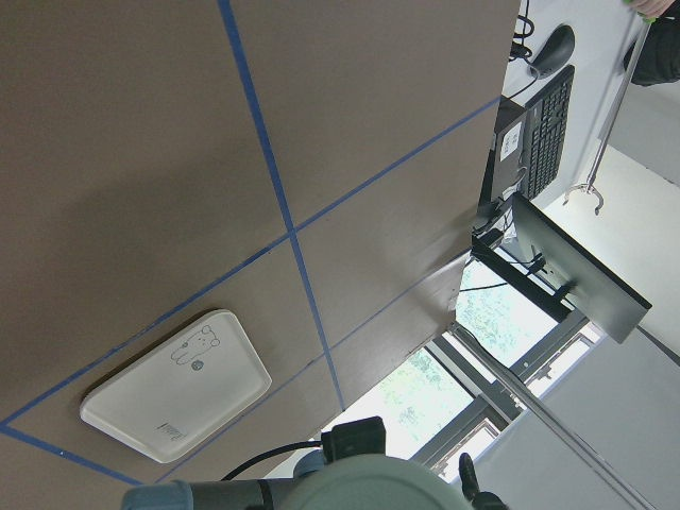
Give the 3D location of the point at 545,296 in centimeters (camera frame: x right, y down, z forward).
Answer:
(47.5, 9.2, 113.9)

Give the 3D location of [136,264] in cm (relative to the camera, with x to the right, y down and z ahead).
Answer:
(-21.3, 0.7, 51.6)

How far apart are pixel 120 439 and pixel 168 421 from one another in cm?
8.1

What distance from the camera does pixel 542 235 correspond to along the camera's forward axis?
39.81 inches

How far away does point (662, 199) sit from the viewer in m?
2.124

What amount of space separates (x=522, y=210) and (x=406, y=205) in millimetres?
333

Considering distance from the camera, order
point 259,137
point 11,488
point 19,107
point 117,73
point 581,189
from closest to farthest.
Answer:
point 19,107 < point 117,73 < point 259,137 < point 11,488 < point 581,189

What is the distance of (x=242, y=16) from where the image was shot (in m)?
0.413

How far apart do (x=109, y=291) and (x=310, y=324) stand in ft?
1.310

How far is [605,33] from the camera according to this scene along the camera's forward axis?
107.7 centimetres

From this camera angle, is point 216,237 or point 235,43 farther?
point 216,237

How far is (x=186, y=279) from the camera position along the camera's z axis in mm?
580

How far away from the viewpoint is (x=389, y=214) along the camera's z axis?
2.560 feet

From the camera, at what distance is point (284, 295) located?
29.18 inches

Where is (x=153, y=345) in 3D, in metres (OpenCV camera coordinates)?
(-0.235, 0.112, 0.621)

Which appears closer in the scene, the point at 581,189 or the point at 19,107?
the point at 19,107

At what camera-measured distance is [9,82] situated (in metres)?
0.336

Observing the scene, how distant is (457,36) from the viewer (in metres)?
0.604

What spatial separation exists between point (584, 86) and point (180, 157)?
1.086 meters

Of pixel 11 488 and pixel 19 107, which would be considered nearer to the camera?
pixel 19 107

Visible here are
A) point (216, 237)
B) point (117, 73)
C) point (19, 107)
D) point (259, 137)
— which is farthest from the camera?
point (216, 237)

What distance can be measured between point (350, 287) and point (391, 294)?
0.547 ft

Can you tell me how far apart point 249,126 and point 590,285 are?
813 mm
